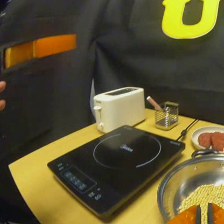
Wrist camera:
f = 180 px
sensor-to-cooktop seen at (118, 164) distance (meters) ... 0.406
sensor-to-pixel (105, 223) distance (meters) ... 0.291
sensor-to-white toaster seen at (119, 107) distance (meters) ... 0.664
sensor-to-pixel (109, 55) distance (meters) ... 0.960
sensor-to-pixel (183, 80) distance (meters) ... 0.757
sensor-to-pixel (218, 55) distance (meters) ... 0.607
